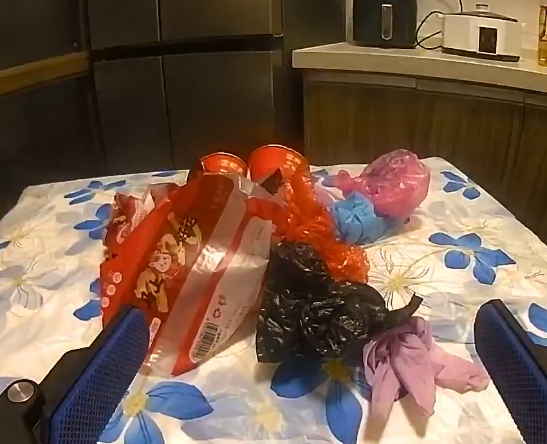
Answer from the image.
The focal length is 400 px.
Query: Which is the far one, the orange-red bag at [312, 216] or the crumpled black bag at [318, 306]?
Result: The orange-red bag.
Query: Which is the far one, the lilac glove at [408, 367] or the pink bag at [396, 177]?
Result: The pink bag.
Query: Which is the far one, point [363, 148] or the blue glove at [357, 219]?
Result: Point [363, 148].
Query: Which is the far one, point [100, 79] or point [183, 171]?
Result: Point [100, 79].
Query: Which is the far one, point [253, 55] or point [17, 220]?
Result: Point [253, 55].
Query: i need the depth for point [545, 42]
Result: 973 mm.
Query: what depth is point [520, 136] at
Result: 871 mm.
